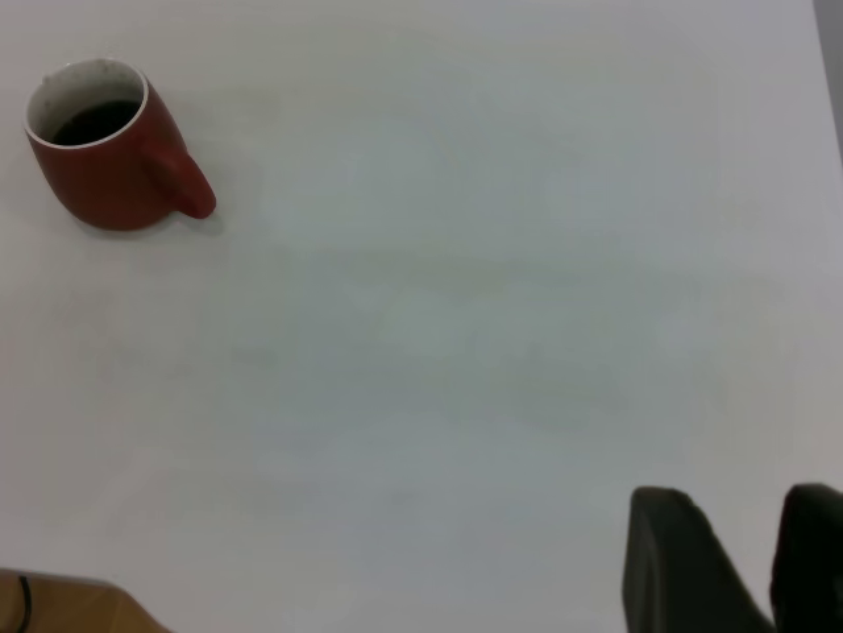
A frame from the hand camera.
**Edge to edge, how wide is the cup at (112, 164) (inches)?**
Somewhere near 3.7 in.

